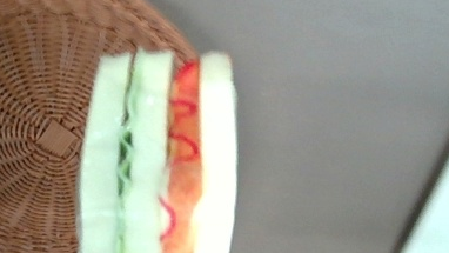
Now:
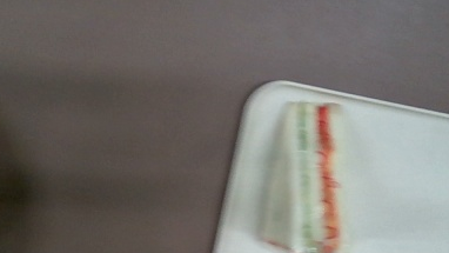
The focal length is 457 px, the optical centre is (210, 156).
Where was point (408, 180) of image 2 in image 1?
out of view
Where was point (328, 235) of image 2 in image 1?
out of view
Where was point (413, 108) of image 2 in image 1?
out of view
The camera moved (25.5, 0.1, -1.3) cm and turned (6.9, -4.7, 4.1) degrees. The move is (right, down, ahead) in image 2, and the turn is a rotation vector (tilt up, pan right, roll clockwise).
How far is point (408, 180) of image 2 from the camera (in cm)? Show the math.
In image 1: out of view, so can't triangulate
Depth by eye ≈ 44.1 cm
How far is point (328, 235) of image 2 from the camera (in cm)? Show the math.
In image 1: out of view, so can't triangulate
Depth by eye ≈ 35.7 cm
